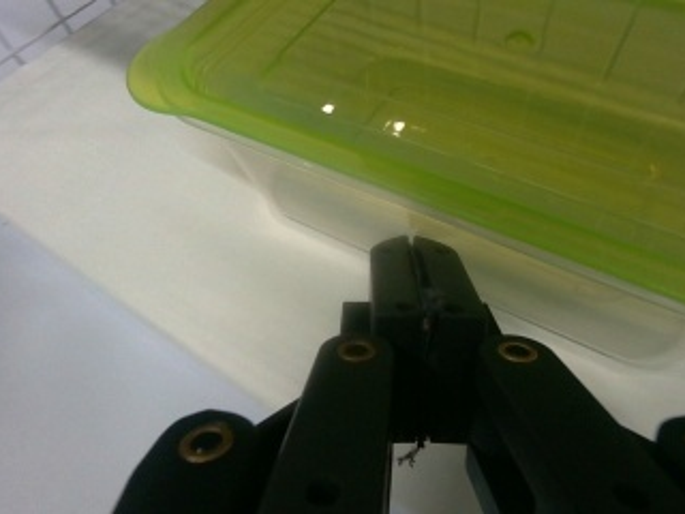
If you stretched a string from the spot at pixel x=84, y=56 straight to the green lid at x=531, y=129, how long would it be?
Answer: Approximately 7.3 in
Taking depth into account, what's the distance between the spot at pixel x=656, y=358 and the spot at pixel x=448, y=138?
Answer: Approximately 3.5 in
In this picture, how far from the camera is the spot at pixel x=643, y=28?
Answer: Approximately 5.7 in
